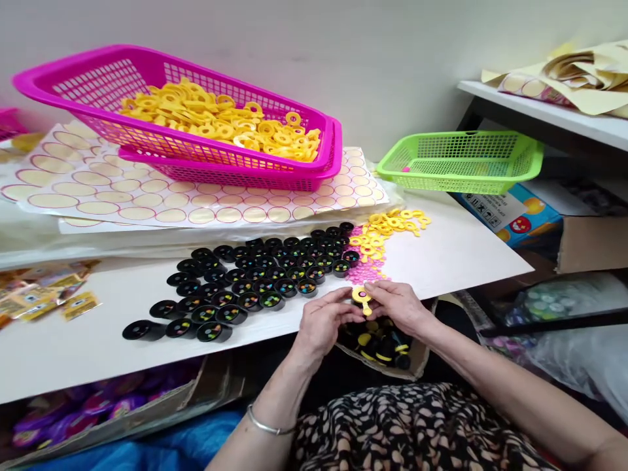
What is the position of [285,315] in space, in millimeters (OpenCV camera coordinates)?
(-42, 174, 358)

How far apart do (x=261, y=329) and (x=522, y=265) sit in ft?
1.707

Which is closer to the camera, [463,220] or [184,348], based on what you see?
[184,348]

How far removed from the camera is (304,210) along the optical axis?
1.337ft

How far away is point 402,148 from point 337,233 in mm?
439

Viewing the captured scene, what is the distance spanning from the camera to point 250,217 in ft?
1.349

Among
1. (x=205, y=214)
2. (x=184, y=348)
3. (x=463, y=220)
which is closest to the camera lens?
(x=184, y=348)

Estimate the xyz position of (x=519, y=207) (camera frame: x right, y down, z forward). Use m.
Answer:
(0.515, -0.095, 0.431)

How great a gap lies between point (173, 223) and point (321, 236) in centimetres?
24.9

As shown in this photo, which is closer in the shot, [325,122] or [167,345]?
[167,345]

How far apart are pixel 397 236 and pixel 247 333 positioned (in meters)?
0.362

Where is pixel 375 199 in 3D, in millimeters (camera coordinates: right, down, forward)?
(137, -105, 438)

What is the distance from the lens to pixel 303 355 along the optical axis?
0.259 meters

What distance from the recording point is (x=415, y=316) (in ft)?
0.824

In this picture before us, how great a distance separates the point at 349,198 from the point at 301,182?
0.105m

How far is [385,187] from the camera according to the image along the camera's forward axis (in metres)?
0.470

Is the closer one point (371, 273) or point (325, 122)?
point (371, 273)

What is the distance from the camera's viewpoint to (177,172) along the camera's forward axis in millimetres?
414

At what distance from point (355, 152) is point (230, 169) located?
317mm

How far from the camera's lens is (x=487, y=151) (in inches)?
19.52

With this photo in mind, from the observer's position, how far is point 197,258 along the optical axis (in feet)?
1.372

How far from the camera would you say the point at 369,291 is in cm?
31.0

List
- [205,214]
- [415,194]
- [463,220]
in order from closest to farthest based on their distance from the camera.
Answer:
[205,214] → [463,220] → [415,194]
